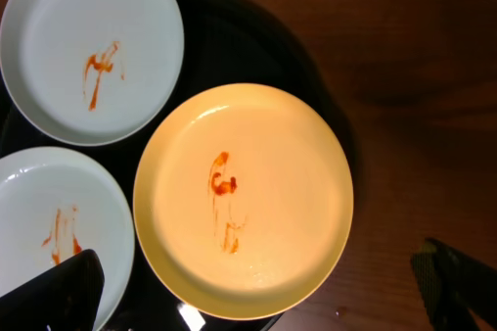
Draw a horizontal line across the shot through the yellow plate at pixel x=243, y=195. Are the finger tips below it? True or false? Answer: True
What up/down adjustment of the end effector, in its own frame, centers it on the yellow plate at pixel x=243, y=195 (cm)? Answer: 7.2cm down
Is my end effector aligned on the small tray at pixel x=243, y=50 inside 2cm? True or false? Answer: False
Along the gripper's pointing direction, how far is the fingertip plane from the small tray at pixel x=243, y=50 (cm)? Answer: ~23.6cm
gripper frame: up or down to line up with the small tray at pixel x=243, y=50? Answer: Up
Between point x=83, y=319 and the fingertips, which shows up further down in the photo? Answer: Point x=83, y=319
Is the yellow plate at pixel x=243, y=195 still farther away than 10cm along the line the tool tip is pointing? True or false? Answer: True
